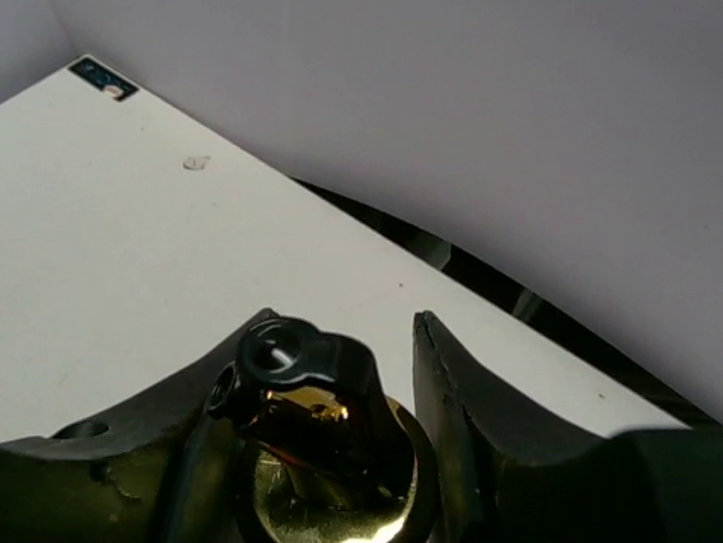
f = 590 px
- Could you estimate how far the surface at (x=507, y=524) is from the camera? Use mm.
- about 53 mm
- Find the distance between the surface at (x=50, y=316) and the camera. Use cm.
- about 58.0 cm
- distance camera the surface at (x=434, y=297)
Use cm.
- about 60.5 cm
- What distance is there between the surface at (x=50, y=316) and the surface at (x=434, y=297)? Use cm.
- about 37.9 cm
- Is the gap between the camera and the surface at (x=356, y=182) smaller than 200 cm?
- yes
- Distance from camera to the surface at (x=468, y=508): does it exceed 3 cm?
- yes
